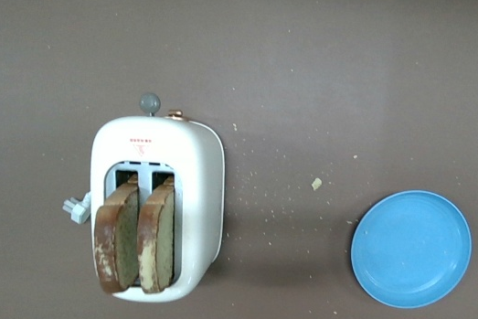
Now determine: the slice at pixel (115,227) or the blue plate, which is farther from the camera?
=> Looks like the blue plate.
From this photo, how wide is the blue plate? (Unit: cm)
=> About 19.8 cm, judging by the image.
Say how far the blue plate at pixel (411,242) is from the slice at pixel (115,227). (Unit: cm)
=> About 44.8 cm, straight-line.
